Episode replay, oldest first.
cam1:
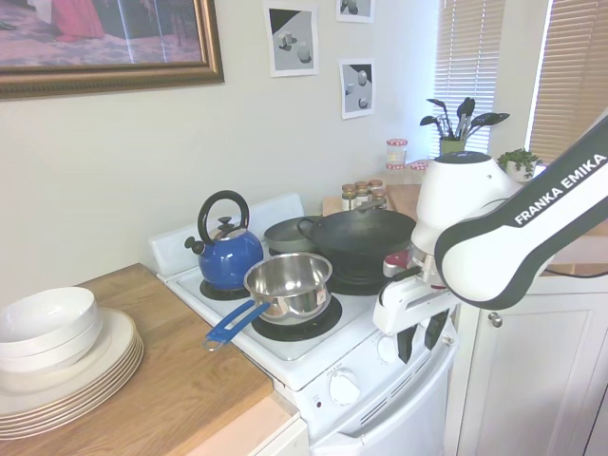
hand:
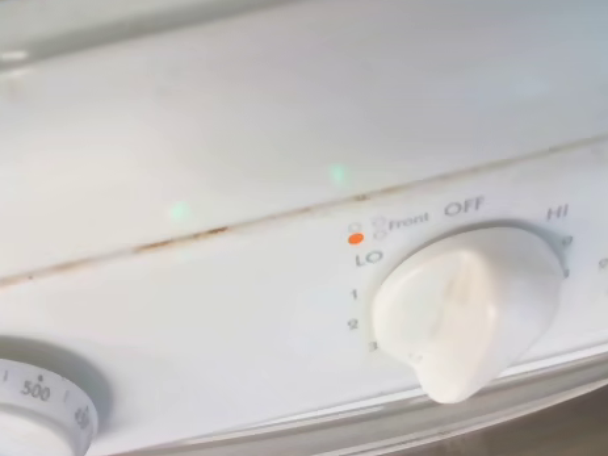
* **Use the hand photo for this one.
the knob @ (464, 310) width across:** 5 cm
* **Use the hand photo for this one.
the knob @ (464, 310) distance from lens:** 19 cm
